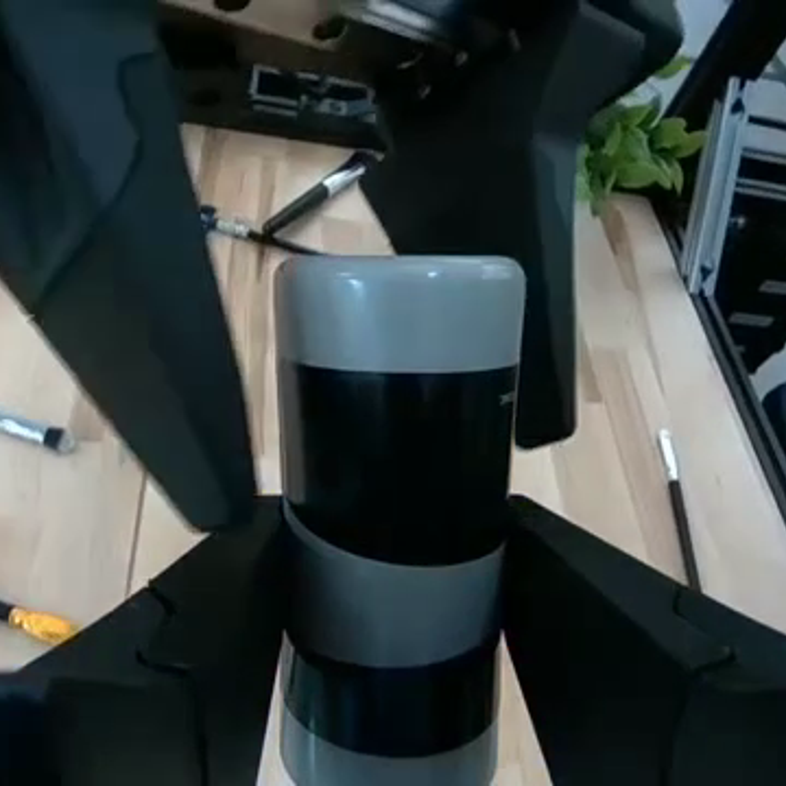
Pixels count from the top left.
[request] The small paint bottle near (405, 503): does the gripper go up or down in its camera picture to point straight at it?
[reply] up
